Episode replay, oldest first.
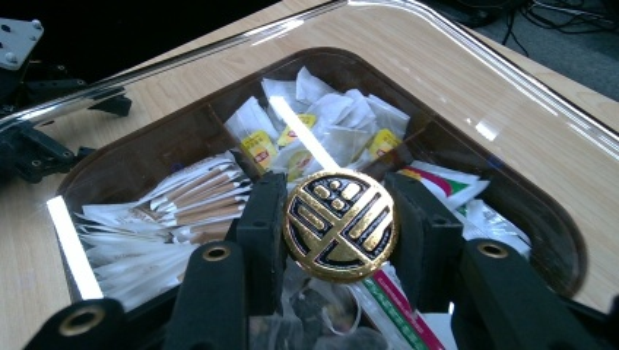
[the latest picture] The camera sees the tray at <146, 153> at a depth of 25 cm.
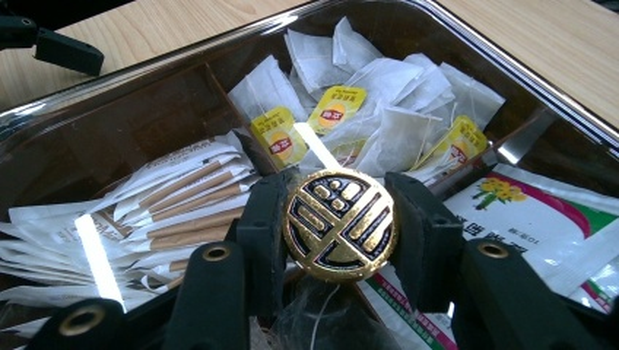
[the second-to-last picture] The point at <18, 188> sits 30 cm from the camera.
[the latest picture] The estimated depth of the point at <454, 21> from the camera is 18 cm.
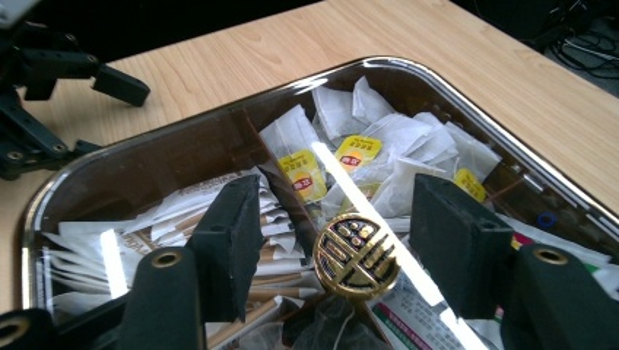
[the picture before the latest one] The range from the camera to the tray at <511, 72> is 16 cm.
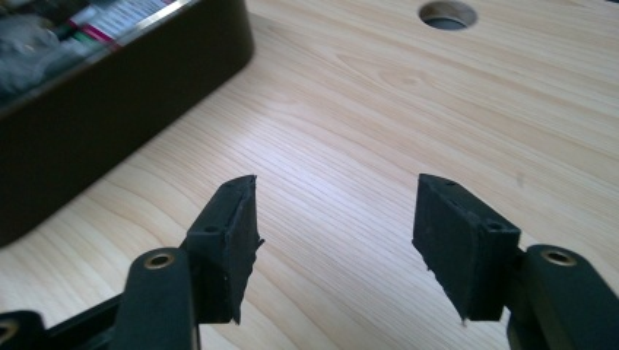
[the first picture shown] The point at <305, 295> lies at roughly 17 cm from the camera.
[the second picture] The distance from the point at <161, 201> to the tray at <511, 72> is 19 cm.
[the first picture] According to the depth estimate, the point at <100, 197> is 24 cm from the camera.
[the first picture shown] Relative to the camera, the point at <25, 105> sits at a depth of 27 cm.
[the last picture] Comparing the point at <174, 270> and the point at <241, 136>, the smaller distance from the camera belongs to the point at <174, 270>.
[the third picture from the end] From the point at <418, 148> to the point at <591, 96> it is 17 cm.
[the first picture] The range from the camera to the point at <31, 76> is 28 cm.
